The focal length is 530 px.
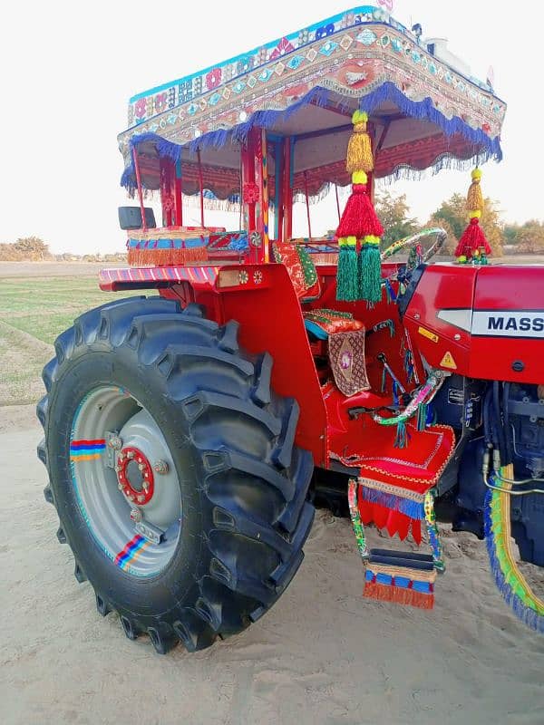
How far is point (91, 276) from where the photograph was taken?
19.5m

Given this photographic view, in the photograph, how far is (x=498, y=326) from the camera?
1.83 meters

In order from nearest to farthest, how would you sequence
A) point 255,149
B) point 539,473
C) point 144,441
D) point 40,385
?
1. point 539,473
2. point 144,441
3. point 255,149
4. point 40,385

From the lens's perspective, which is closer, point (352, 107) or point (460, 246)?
point (352, 107)

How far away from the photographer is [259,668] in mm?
2037

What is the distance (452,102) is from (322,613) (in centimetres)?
234

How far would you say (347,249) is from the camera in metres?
2.21

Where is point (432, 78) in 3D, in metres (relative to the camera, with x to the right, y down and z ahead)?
(0.67, -1.18, 2.20)

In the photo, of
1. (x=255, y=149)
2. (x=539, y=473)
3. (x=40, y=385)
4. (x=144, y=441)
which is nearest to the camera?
(x=539, y=473)

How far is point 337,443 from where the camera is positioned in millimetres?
2350

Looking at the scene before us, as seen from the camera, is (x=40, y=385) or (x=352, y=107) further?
(x=40, y=385)

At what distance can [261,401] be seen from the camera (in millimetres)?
1942

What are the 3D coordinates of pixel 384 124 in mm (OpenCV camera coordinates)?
(601, -1266, 2828)

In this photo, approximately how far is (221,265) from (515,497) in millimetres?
1381

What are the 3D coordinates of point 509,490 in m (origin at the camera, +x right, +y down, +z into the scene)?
(0.82, 0.45, 1.85)

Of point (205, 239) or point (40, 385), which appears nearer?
point (205, 239)

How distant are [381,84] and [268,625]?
2218 millimetres

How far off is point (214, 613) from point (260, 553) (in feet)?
0.87

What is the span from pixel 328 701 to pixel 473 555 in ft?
4.16

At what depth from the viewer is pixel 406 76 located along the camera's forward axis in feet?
6.70

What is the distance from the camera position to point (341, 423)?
242cm

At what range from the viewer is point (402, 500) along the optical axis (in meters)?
2.03

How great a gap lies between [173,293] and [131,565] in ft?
4.25
